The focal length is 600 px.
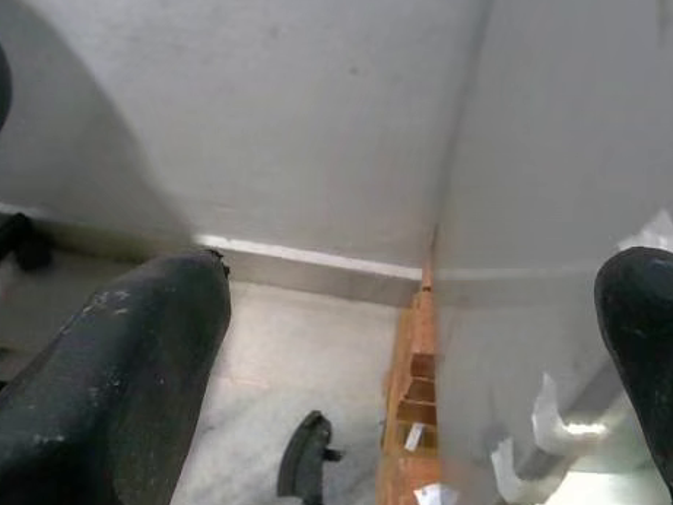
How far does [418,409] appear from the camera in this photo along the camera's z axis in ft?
2.591

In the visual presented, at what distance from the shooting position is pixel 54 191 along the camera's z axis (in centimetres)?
90.4

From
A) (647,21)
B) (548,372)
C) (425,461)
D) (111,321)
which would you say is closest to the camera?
(111,321)

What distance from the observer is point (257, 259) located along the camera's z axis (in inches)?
36.89

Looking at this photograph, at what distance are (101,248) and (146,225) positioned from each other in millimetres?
109

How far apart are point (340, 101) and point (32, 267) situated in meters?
0.592

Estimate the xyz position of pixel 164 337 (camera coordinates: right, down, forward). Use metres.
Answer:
(-0.021, 0.011, 0.075)

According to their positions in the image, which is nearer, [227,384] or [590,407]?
[590,407]

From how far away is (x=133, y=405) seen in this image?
0.066 meters

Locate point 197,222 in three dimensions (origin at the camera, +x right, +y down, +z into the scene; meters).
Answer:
(-0.208, -0.045, 0.909)

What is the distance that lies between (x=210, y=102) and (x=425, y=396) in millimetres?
462

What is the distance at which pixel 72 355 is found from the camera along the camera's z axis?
0.066 m

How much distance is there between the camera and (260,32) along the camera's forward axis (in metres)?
0.662

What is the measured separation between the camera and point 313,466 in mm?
809

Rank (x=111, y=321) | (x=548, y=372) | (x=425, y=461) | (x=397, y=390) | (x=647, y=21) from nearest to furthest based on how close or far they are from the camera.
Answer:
(x=111, y=321) → (x=647, y=21) → (x=548, y=372) → (x=425, y=461) → (x=397, y=390)

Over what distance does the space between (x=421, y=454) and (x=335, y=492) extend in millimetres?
207

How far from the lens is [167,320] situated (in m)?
0.077

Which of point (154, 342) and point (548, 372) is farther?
point (548, 372)

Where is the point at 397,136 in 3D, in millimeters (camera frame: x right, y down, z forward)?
(76, -144, 734)

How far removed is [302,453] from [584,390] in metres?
0.621

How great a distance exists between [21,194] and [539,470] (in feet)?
2.835

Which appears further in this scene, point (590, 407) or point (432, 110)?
point (432, 110)

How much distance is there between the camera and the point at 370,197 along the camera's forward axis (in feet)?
2.676
